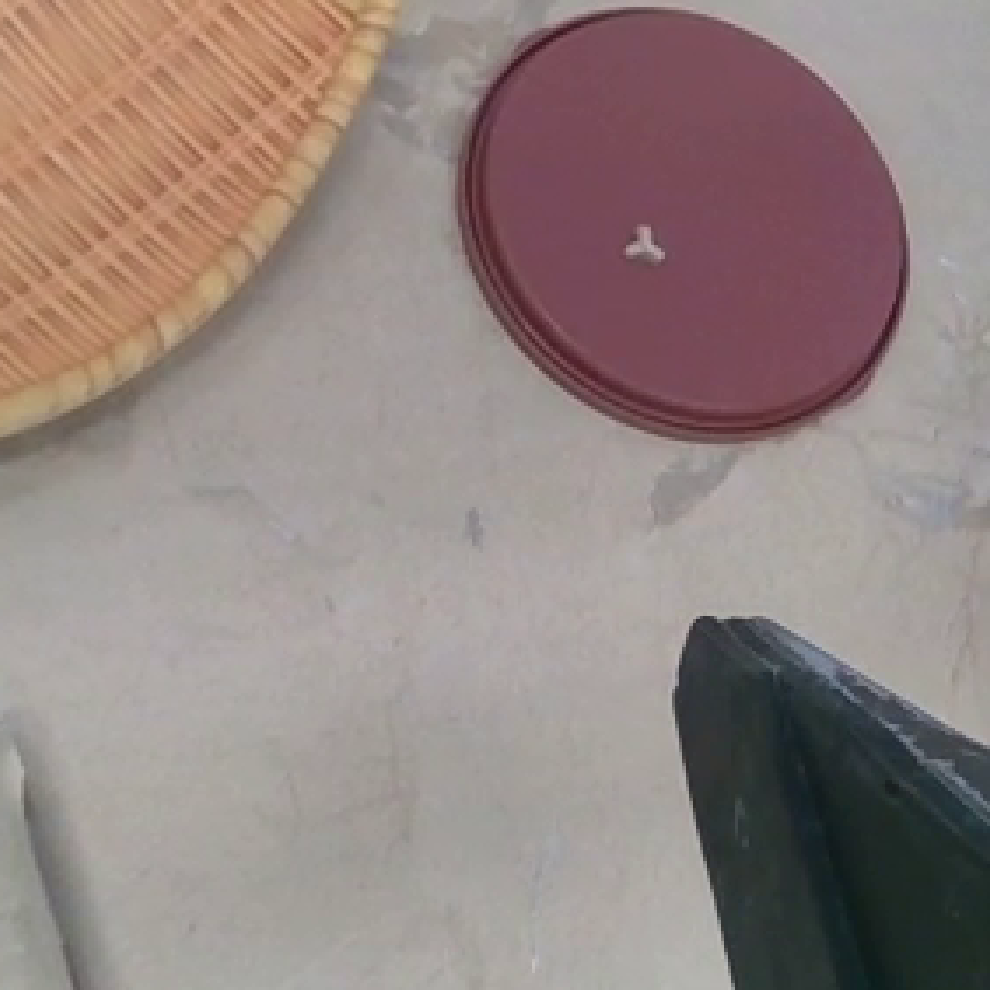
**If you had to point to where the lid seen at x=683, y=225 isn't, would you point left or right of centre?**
left

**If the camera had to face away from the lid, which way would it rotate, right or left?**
left

